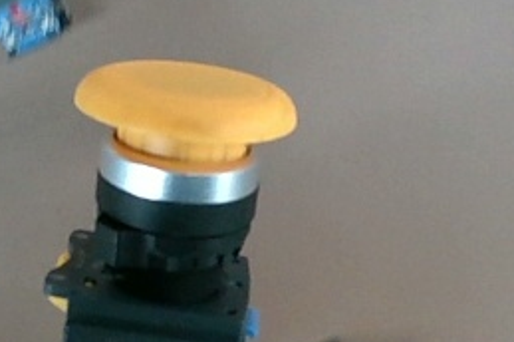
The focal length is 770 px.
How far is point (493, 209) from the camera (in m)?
0.44
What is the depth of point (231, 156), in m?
0.13
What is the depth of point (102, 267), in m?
0.14
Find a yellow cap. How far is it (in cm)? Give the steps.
Position in the image: (179, 108)
Endpoints: (77, 90), (291, 133)
Span in pixels = √((291 − 77)² + (133 − 90)²) = 218 px
Real span ≈ 4.0 cm
Distance = focal length × real span ÷ span in pixels = 770 × 4.0 ÷ 218 = 14.1 cm
